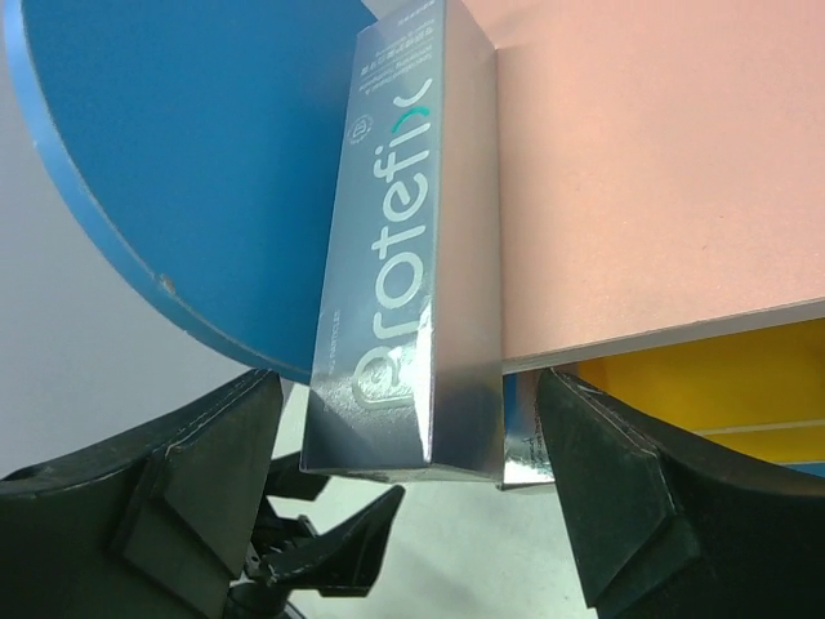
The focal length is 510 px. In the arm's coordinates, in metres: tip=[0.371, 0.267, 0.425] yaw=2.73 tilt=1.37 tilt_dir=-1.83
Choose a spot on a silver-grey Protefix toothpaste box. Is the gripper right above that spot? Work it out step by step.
Silver-grey Protefix toothpaste box: pixel (405, 387)
Going straight down, the gripper lands at: (399, 371)
Gap right in the picture ≈ 0.010 m
Gap up in the picture ≈ -0.010 m
Picture right, in the arm's axes = (cos(yaw), sin(yaw)) = (cos(2.73), sin(2.73)) = (-0.916, 0.400)
Picture up, in the arm's axes = (-sin(yaw), cos(yaw)) = (-0.400, -0.916)
Move = gap right × picture right + gap up × picture up = 0.010 × (-0.916, 0.400) + (-0.010) × (-0.400, -0.916) = (-0.005, 0.013) m
Goal = tip + move = (0.371, 0.267) + (-0.005, 0.013) = (0.366, 0.280) m
Distance to move = √((-0.005)² + 0.013²) = 0.014 m
Lined up (within 0.02 m)? 0.014 < 0.02, so yes
